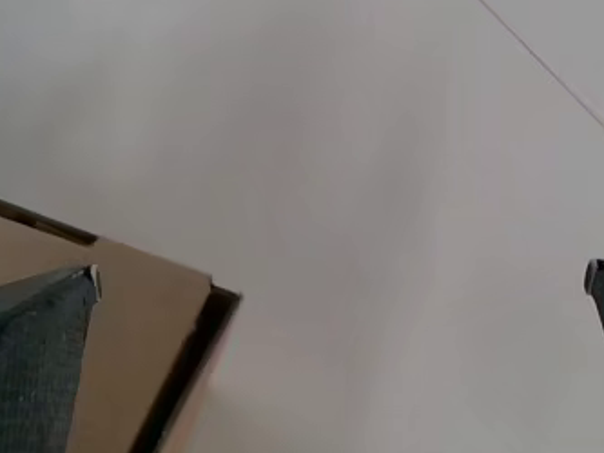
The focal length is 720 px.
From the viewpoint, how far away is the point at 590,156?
0.893 ft

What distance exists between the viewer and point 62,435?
0.09m

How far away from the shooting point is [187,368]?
0.14 meters

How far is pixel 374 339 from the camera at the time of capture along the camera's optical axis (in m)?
0.21

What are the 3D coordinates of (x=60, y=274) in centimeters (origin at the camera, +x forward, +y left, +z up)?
(10.1, 3.4, -0.7)

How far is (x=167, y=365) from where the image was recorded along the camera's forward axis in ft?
0.44

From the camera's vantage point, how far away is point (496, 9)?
0.32 meters

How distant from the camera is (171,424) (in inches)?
5.09

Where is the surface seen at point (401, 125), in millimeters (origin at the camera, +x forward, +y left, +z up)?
(266, -37, 37)

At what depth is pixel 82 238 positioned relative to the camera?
0.15 metres

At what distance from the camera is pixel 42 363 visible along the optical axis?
0.08 m
